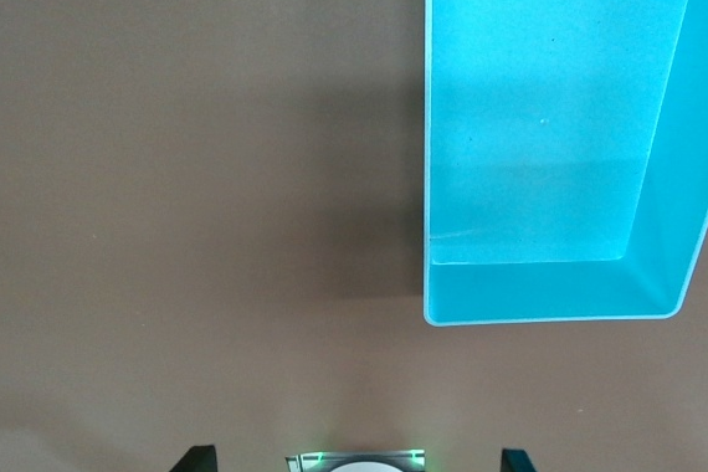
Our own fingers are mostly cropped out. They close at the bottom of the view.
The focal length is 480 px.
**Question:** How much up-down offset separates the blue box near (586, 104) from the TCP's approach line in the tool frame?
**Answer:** 19.5cm up.

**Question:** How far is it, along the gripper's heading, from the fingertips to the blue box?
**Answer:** 30.5cm.

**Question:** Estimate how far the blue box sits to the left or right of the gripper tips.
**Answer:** 19.2cm to the right.

